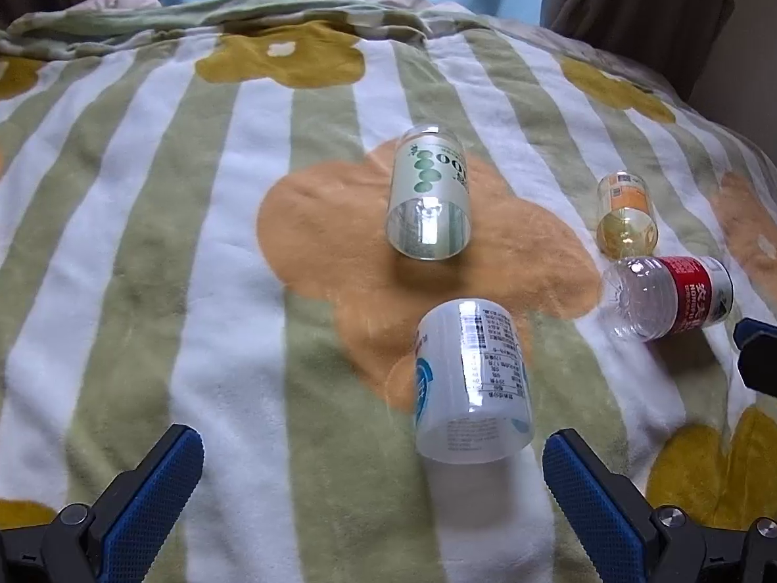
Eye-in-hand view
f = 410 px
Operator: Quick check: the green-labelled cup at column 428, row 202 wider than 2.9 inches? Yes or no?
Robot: No.
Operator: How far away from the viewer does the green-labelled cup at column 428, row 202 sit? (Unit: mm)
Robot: Approx. 263 millimetres.
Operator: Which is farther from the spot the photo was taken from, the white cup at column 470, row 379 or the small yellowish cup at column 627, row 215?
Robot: The small yellowish cup.
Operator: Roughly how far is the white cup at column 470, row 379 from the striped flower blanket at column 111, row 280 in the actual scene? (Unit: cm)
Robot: Approx. 25.6 centimetres.
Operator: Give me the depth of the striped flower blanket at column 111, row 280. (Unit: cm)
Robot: Approx. 25.5 centimetres.
